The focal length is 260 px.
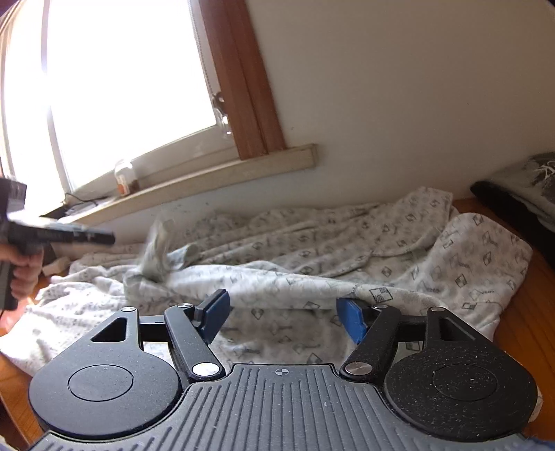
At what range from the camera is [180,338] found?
0.067 metres

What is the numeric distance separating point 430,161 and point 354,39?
0.672ft

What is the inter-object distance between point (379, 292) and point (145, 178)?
22.45 inches

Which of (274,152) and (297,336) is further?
(274,152)

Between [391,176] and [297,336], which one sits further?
[391,176]

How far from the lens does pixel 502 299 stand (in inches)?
4.90

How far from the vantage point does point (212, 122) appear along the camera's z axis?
491mm

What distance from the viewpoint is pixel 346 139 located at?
0.336m

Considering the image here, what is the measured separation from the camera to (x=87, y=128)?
1.783 feet

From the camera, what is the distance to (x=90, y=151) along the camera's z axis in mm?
570

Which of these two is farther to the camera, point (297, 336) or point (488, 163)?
point (488, 163)

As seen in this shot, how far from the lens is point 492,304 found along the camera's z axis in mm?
124

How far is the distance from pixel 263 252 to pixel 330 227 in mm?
85

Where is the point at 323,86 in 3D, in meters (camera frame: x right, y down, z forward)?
(0.054, -0.196, 0.311)

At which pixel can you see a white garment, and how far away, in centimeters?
(347, 243), 27.9 centimeters

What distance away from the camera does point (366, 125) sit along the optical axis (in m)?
0.323

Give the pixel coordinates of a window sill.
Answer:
[207, 180]

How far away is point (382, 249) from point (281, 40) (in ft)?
0.994

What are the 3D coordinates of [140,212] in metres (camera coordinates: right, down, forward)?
(-0.278, -0.037, 0.453)

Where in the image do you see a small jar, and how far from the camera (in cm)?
[125, 178], 48.4 cm
